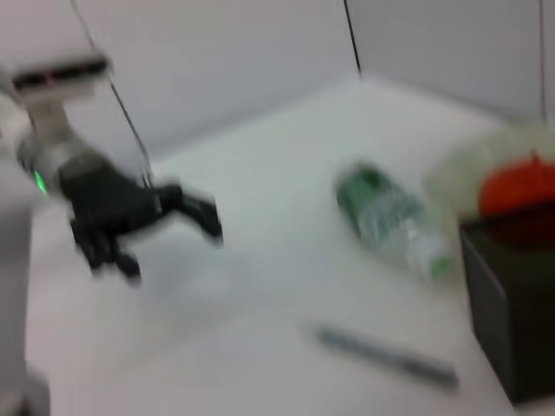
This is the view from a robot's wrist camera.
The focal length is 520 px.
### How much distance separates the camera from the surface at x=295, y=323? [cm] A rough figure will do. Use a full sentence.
The distance from the camera to the surface at x=295, y=323 is 43 centimeters.

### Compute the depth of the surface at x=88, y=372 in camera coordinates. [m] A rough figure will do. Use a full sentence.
The distance between the lens and the surface at x=88, y=372 is 0.45 meters.

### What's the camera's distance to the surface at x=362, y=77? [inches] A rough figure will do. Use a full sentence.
The surface at x=362, y=77 lies at roughly 33 inches from the camera.

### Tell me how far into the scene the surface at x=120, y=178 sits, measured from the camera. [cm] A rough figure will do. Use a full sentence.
Along the camera's viewing axis, the surface at x=120, y=178 is 47 centimeters out.

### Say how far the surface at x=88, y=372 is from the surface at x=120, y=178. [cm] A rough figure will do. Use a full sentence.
The actual distance between the surface at x=88, y=372 and the surface at x=120, y=178 is close to 17 centimeters.

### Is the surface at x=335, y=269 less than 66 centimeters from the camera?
Yes

